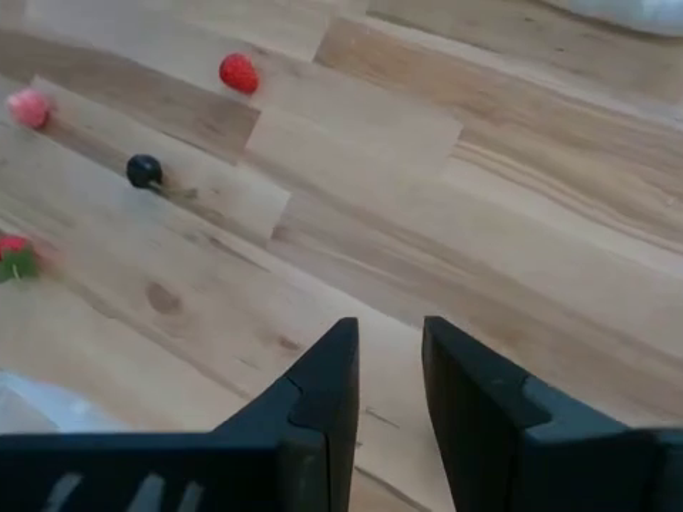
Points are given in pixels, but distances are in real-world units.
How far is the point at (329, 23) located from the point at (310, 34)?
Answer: 0.015 m
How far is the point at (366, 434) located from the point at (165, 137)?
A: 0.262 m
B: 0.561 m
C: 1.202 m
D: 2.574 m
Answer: A
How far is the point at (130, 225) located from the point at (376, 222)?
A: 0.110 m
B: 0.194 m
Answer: B
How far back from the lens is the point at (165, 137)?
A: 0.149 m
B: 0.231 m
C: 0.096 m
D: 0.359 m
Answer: D
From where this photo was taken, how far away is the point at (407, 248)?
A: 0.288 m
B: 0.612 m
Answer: A
